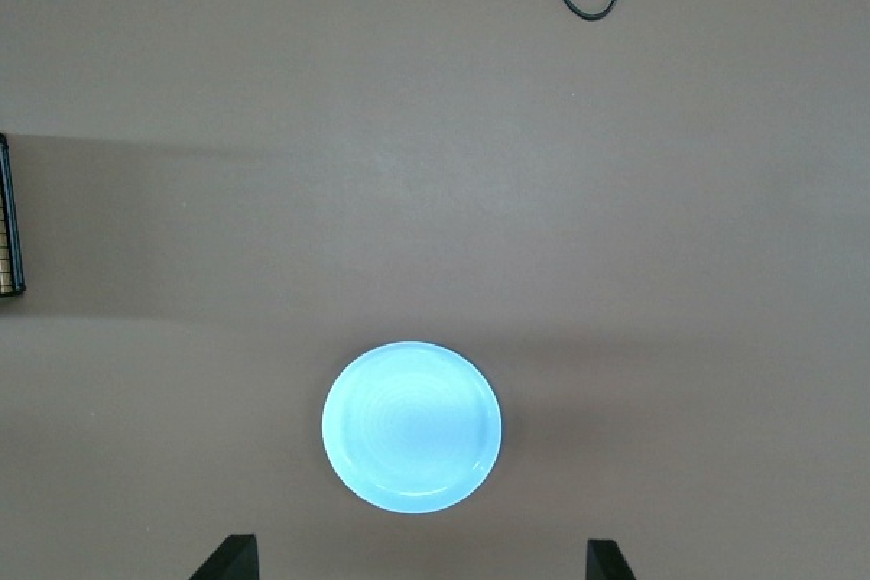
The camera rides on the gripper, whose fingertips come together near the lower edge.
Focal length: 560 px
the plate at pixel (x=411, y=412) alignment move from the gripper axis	left 1.6 in, down 2.2 in
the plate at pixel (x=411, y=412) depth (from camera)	23.2 in
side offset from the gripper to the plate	left 1.6 in
